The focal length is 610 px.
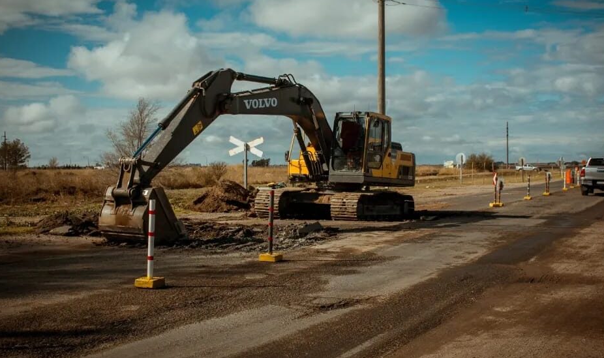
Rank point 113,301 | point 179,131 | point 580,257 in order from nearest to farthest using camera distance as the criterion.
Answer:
1. point 113,301
2. point 580,257
3. point 179,131

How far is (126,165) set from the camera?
43.1 feet

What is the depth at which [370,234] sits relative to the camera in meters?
15.7

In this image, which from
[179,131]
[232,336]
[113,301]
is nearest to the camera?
[232,336]

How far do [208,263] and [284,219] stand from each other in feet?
30.5

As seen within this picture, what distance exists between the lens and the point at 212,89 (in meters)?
14.8

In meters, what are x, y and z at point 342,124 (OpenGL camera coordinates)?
(1.31, 1.80, -19.89)

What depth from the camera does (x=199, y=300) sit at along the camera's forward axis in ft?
26.4

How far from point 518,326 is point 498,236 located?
883cm

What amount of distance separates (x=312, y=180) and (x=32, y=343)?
14796 mm

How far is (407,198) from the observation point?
68.5 ft

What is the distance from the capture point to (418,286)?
8.97 metres

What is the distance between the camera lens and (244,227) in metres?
16.2

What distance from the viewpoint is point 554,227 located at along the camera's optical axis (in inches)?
687

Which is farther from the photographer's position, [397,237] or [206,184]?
[206,184]

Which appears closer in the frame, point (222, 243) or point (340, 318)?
point (340, 318)

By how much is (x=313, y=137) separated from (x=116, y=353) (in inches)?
561

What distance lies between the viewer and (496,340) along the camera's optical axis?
6198 millimetres

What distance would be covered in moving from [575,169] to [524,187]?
38.6ft

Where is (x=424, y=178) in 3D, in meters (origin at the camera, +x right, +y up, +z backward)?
(14.12, 0.08, -69.70)

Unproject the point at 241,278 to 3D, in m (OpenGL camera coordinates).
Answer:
(-0.96, -1.57, -9.60)

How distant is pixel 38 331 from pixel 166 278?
3123 mm

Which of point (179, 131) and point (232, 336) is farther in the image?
point (179, 131)
